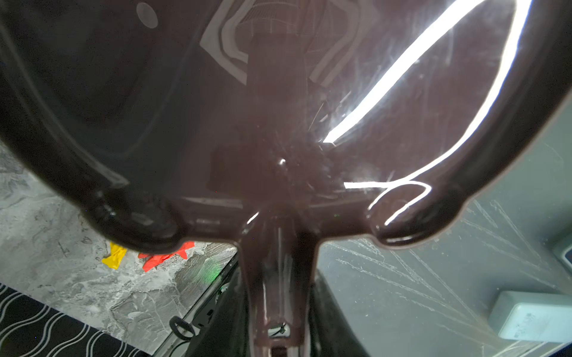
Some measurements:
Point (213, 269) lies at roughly 32.7 cm from the camera.
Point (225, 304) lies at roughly 6.3 cm from the camera.
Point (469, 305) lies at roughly 33.8 cm from the camera.
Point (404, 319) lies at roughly 35.0 cm from the camera.
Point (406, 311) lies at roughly 34.4 cm from the camera.
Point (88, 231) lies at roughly 30.7 cm from the camera.
